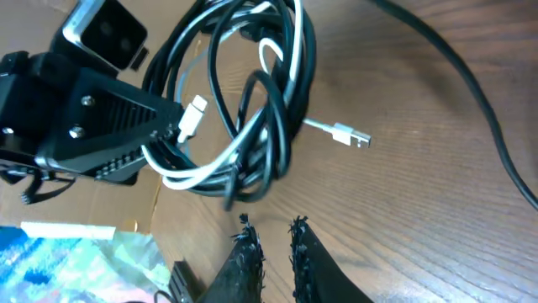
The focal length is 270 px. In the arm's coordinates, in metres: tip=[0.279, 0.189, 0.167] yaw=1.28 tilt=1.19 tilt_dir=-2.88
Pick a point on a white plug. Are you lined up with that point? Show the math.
White plug: pixel (193, 114)
Going straight down, the gripper lands at: (469, 272)
Error right in the picture ~ -0.047 m
Error up in the picture ~ 0.077 m
Picture right, in the arm's axes = (cos(yaw), sin(yaw)) = (cos(1.28), sin(1.28)) = (0.287, 0.958)
Picture up, in the arm's axes = (-sin(yaw), cos(yaw)) = (-0.958, 0.287)
Move = error right * picture right + error up * picture up = -0.047 * (0.287, 0.958) + 0.077 * (-0.958, 0.287) = (-0.087, -0.023) m
New position = tip + move = (0.279, 0.189) + (-0.087, -0.023) = (0.192, 0.166) m
Length of the move = sqrt((-0.087)**2 + (-0.023)**2) = 0.090 m
Lined up (within 0.02 m)? 0.090 >= 0.02, so no
